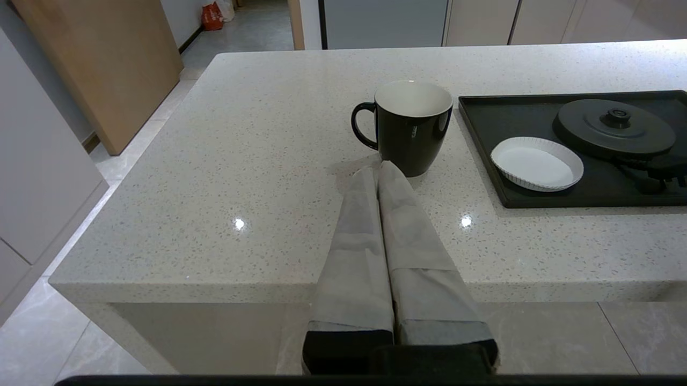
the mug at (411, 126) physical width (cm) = 9.9
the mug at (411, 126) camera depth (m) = 0.383
